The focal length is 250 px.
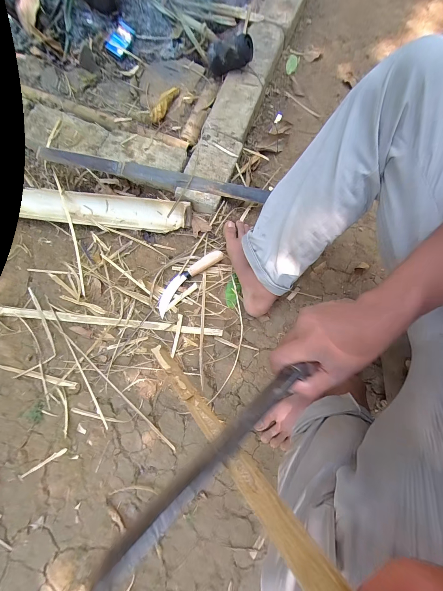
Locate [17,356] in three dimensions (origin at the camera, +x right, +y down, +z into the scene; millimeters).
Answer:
(-484, 145, 595)

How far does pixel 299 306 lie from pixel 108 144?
24.70 inches

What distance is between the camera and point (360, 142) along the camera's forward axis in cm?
35.6

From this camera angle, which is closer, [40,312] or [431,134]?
[431,134]

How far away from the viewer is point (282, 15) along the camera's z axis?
806 mm

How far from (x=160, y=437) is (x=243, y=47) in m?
0.992

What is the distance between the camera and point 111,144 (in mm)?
634

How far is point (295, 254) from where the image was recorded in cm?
45.2

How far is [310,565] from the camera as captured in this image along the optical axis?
12.4 cm

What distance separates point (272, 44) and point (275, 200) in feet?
2.159

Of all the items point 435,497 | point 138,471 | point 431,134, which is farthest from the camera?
point 138,471

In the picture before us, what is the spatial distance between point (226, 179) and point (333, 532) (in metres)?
0.649

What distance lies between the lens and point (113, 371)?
1.853ft

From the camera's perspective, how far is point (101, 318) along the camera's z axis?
593mm

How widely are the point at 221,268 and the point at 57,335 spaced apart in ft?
1.385

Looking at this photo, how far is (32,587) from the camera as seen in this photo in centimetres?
50.5

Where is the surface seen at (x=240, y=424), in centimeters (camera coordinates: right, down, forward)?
(1.7, 11.4, 22.3)

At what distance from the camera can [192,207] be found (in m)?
0.638

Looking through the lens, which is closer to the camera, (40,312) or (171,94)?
(40,312)

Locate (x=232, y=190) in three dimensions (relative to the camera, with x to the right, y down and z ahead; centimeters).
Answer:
(2.7, -25.5, 60.9)

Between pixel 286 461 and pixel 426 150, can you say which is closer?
pixel 426 150

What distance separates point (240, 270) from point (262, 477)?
1.369ft

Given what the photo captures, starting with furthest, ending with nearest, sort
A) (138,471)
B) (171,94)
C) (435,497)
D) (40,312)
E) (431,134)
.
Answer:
(171,94)
(40,312)
(138,471)
(431,134)
(435,497)
